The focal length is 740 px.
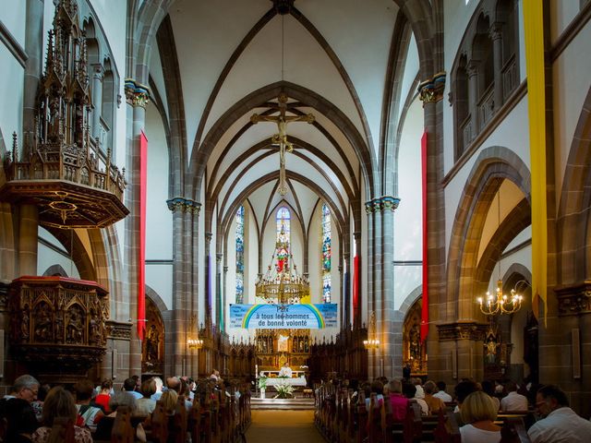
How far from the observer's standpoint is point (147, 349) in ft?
86.5

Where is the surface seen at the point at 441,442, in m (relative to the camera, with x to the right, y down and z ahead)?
(1.10, 1.67, 5.62)

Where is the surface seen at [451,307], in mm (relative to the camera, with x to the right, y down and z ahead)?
(3182, 1766, 15227)

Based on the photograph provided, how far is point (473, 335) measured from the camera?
1474cm

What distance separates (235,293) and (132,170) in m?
25.7

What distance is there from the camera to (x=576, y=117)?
9.41m

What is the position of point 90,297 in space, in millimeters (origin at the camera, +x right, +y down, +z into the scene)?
(-2883, 1069, 10445)

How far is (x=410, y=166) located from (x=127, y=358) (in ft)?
44.3

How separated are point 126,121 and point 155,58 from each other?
7.63 m

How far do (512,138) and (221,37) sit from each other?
43.9 ft

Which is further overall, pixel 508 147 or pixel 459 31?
pixel 459 31

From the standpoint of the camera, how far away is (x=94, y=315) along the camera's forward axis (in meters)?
10.5

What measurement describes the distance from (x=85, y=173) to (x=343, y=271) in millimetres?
27620

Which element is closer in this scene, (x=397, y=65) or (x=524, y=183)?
(x=524, y=183)

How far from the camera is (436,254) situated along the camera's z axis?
15953mm

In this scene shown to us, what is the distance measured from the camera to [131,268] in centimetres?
1536

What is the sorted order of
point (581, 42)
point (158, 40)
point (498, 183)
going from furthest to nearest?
point (158, 40)
point (498, 183)
point (581, 42)

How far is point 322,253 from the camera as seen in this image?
4197 cm

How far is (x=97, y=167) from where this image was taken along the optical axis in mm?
10859

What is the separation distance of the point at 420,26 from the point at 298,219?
26.5 m

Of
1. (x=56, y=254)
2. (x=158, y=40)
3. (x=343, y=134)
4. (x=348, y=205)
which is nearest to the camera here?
(x=56, y=254)

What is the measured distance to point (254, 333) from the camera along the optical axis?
40.4 m

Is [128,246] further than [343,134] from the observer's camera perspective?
No
